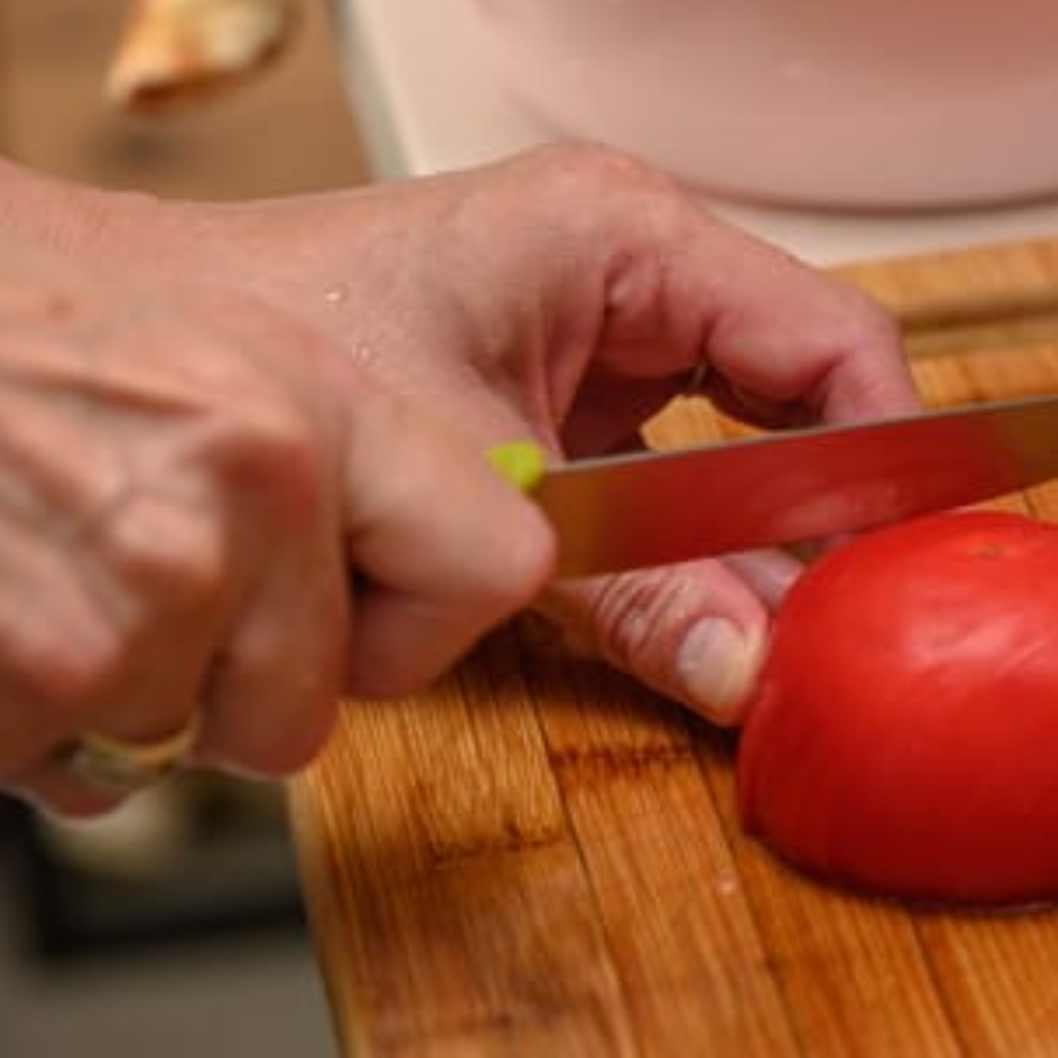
- Tell me if the kitchen knife located at (825, 476) is beyond 100 centimeters from the camera.
- no
- What is the Euclidean distance between the kitchen knife located at (825, 476) and the gold ring located at (127, 759)? (in cm) Tell me briefly.
- About 14.6 centimeters.
- Of the two, pixel (148, 316) and pixel (490, 853), which one is farther back? Tell me briefly.
- Pixel (490, 853) is further away.
- If you stretched a string from the whole tomato half located at (989, 714) straight to pixel (490, 853), how long would it be? (in cm) Tell me briefly.
- roughly 8.8 centimeters
- Find the distance between pixel (515, 406) and the camera. (in cm) Tell me briefly.
- Its depth is about 78.8 centimeters.
